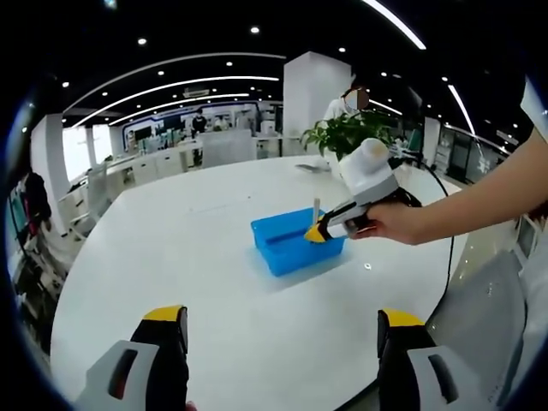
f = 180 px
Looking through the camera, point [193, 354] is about 7.0 inches away.
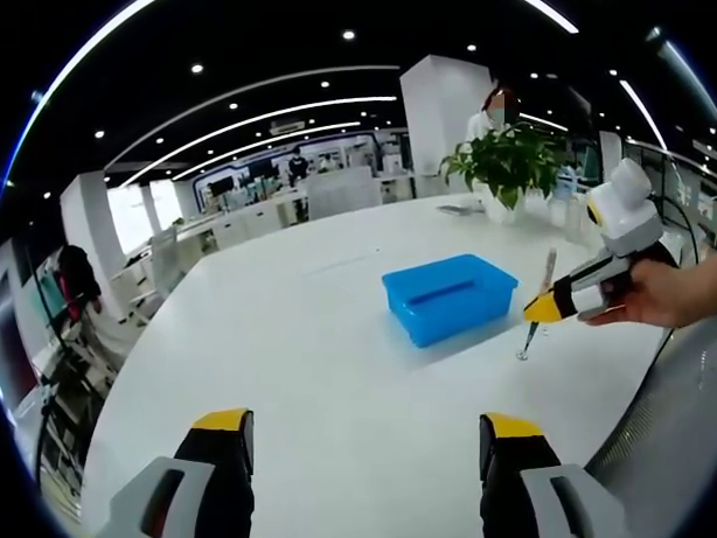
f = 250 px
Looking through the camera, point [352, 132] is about 185.6 inches away.
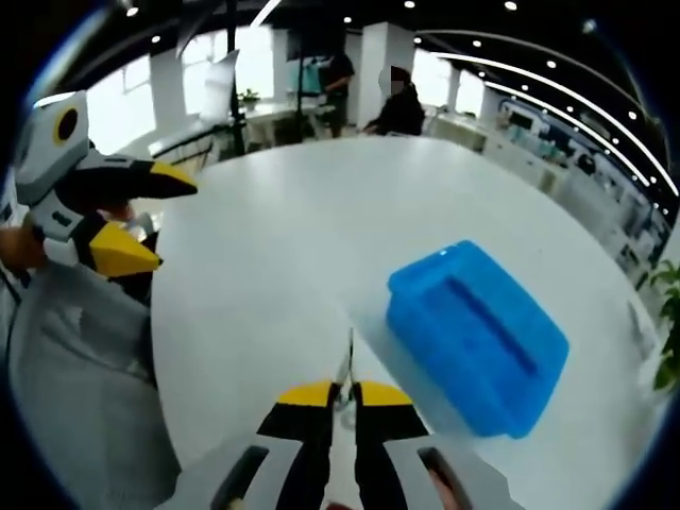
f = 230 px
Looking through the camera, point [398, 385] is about 6.5 inches away.
